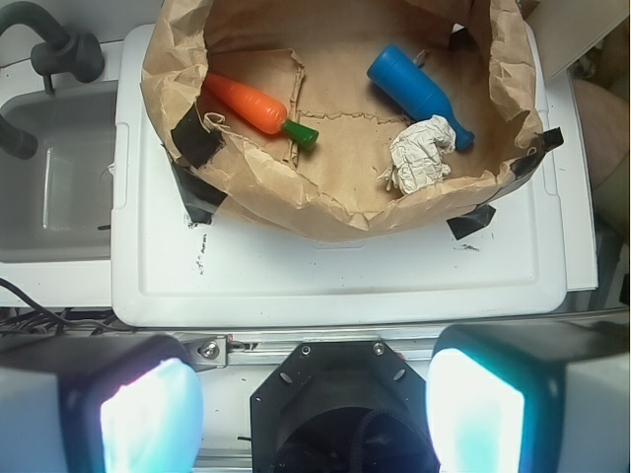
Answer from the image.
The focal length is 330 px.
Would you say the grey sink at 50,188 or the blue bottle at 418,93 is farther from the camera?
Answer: The grey sink
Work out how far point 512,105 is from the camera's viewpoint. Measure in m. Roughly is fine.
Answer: 0.20 m
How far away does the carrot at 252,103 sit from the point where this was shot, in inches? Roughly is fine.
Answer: 11 in
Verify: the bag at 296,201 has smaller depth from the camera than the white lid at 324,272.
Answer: Yes
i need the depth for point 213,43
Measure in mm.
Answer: 289 mm
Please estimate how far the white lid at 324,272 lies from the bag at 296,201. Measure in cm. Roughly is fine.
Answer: 13 cm
